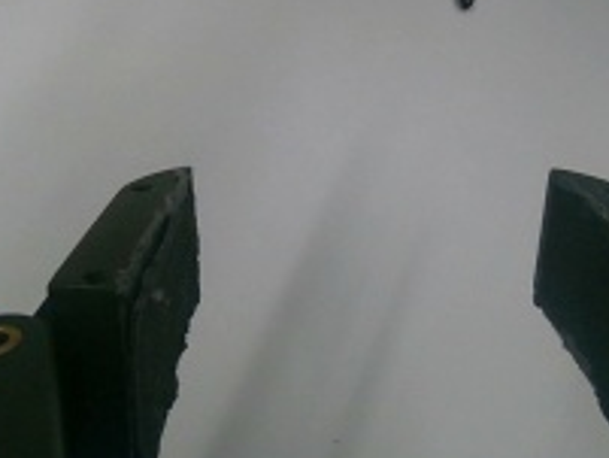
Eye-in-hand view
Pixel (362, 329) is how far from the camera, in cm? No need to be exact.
approximately 19 centimeters

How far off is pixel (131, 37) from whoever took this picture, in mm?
approximately 227 millimeters

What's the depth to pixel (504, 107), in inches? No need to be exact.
approximately 9 inches

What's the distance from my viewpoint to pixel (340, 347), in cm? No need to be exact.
approximately 19 centimeters

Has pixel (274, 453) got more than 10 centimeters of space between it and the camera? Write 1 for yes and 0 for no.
1

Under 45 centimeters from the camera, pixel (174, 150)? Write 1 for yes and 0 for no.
1

